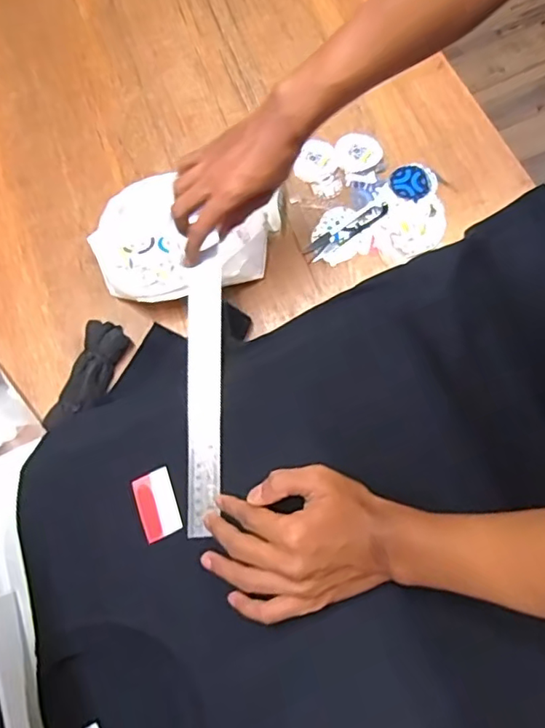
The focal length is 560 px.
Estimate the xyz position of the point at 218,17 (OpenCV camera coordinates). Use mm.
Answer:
(-81, -507, 757)

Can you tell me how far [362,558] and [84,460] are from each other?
26.7cm

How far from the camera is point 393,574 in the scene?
18.26 inches

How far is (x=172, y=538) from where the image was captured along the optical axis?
0.535 meters

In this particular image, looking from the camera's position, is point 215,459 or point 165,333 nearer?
point 215,459

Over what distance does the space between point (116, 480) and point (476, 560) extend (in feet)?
1.043

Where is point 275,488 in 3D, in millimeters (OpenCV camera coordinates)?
(5, 93, 471)

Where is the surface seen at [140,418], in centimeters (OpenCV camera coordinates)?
(-12.3, 4.6, 57.0)

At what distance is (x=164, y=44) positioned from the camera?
0.763 meters

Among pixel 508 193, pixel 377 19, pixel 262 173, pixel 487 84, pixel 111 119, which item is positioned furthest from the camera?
pixel 487 84

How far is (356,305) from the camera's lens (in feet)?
1.785

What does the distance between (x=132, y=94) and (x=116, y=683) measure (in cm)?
67.0

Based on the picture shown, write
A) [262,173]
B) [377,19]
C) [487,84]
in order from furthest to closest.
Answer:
[487,84] → [262,173] → [377,19]

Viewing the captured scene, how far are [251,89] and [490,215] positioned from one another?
0.370m

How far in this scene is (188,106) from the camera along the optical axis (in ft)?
2.423

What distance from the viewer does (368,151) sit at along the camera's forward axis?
26.91 inches

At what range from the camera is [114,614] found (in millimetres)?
526

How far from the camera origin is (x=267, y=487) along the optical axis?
18.80 inches

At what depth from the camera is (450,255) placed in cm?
57.3

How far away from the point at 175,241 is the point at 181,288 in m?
0.075

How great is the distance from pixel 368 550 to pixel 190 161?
1.261ft

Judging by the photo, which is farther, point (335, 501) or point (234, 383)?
point (234, 383)

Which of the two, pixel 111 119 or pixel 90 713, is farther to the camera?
pixel 111 119
